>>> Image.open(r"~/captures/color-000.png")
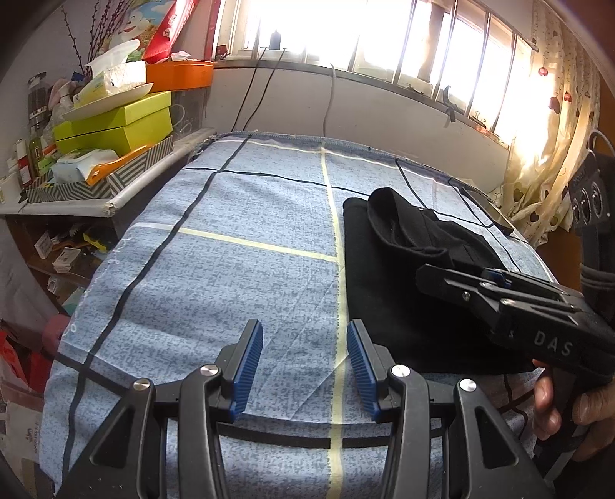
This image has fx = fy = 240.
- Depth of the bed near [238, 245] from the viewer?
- 0.209 m.
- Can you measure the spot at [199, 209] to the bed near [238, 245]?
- 0.075 m.
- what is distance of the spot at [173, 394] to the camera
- 0.065 m.
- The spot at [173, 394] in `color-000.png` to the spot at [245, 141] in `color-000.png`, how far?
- 0.473 m.
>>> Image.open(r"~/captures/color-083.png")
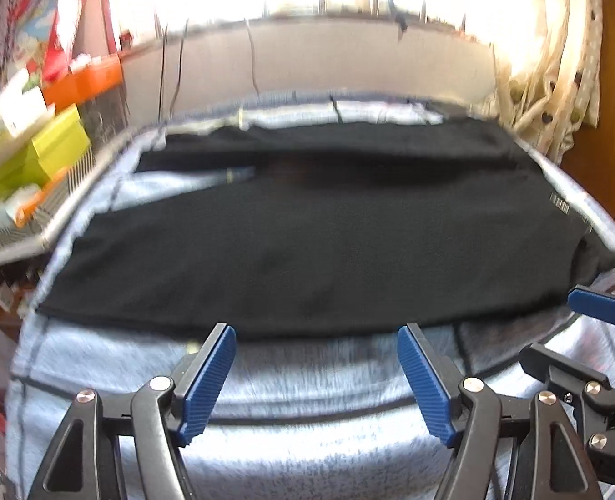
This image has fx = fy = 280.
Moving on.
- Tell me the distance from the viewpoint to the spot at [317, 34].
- 0.549 m.
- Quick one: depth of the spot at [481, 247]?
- 0.205 m.
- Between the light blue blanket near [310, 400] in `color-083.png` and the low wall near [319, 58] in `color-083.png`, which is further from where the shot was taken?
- The low wall.
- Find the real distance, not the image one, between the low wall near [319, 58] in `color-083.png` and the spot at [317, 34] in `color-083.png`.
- 0.071 m.
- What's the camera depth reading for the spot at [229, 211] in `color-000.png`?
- 0.246 m.
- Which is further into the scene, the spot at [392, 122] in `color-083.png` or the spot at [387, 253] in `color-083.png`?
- The spot at [392, 122] in `color-083.png`.
